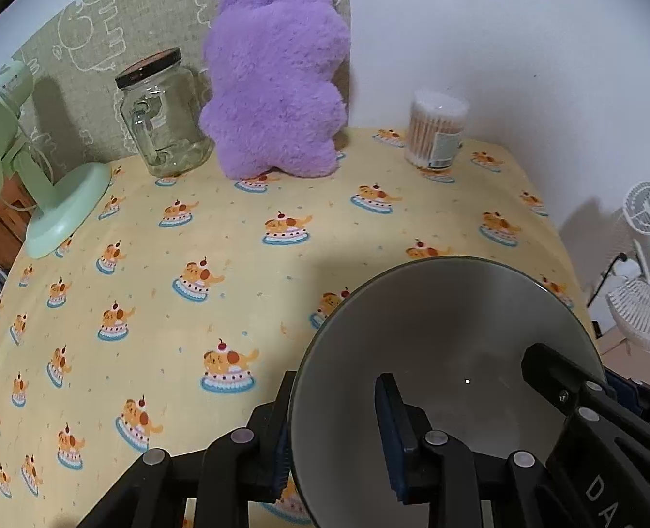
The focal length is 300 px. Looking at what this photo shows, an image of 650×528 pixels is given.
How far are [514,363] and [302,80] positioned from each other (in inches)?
9.59

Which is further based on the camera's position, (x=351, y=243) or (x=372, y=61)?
(x=372, y=61)

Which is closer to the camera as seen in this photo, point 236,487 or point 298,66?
point 236,487

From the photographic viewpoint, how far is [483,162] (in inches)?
11.68

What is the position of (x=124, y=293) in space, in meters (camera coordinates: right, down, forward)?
(-0.174, 0.019, 0.214)

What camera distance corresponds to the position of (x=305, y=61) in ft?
0.661

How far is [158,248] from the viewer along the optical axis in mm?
239

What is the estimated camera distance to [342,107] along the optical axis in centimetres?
23.8

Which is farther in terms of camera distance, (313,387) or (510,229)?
(510,229)

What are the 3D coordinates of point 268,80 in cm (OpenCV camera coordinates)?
(-4.6, -15.1, 20.6)

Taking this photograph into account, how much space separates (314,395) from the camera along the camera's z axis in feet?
0.301

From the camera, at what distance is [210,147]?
315 millimetres

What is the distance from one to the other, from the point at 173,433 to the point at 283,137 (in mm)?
237

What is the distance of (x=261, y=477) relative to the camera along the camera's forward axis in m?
0.058

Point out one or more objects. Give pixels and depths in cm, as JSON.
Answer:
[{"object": "yellow tablecloth", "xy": [237, 265], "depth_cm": 22.2}]

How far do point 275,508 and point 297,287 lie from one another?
146mm

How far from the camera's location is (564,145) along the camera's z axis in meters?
0.310

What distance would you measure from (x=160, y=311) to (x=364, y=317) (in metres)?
0.170
